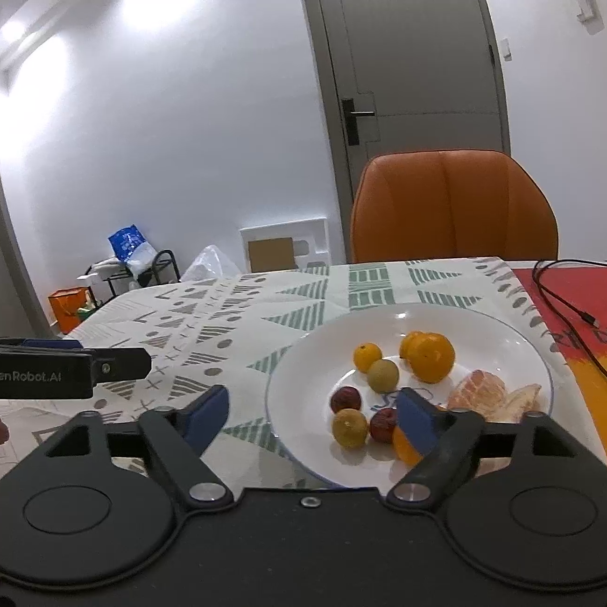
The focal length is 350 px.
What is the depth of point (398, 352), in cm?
30.7
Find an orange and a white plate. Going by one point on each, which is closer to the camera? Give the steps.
Orange: pixel (431, 359), depth ≈ 25.8 cm
White plate: pixel (317, 365), depth ≈ 29.1 cm
Depths: 25.8 < 29.1
Answer: orange
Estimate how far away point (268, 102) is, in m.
1.496
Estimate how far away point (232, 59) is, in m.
1.402
